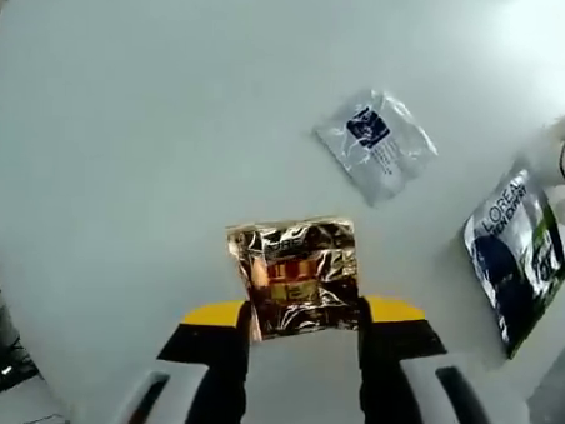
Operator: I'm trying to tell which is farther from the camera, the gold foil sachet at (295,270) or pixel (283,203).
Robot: That's pixel (283,203).
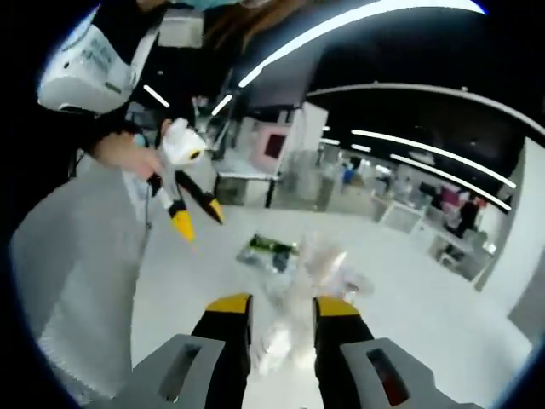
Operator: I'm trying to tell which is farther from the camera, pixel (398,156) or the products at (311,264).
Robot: That's pixel (398,156).
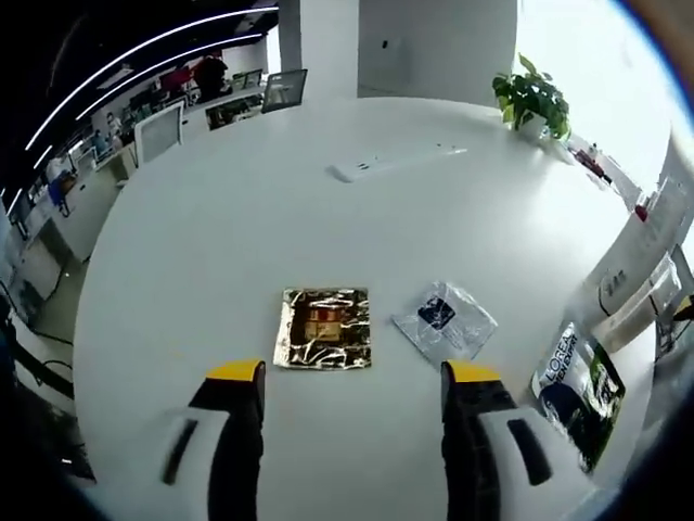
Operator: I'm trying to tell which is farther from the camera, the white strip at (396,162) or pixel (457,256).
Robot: That's the white strip at (396,162).
